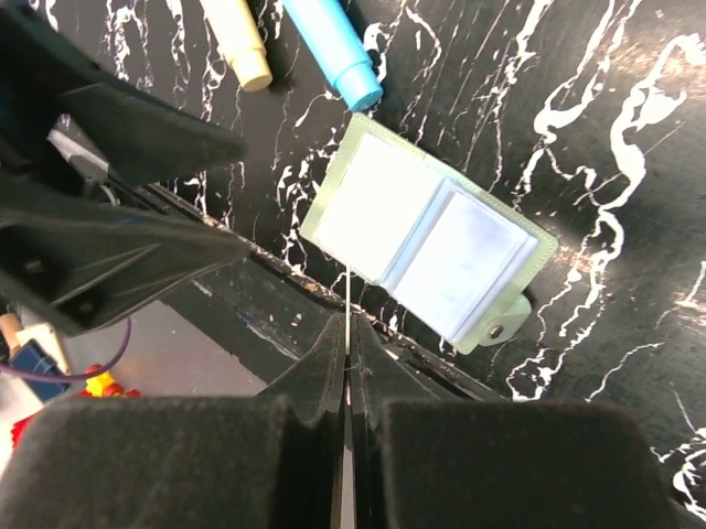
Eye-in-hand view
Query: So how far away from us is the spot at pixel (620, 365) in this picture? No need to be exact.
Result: Maybe 26 cm.
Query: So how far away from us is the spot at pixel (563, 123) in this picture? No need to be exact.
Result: Maybe 24 cm.
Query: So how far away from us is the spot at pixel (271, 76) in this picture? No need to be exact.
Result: Maybe 34 cm.
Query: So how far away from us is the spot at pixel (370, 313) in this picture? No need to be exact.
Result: Maybe 35 cm.
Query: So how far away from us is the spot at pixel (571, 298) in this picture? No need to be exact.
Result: Maybe 26 cm.
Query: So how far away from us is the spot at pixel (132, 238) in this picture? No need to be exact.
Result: Maybe 17 cm.
